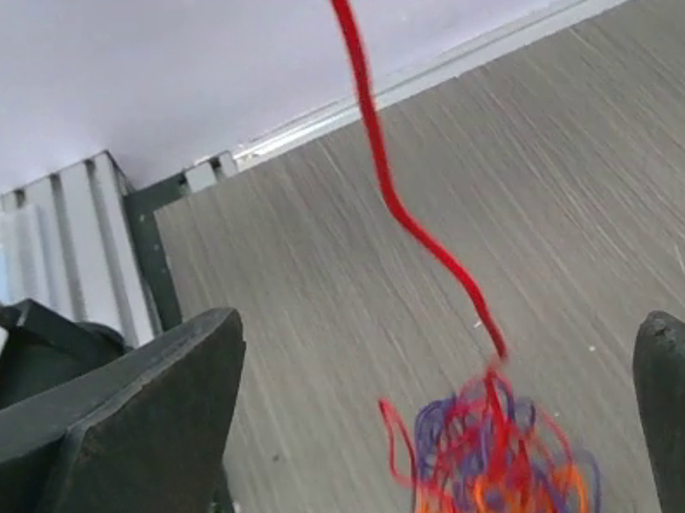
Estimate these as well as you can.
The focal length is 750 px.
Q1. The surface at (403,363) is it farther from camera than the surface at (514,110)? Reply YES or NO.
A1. NO

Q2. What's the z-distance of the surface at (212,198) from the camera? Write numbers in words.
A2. Twenty-three inches

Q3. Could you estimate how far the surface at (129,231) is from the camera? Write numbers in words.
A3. Twenty-four inches

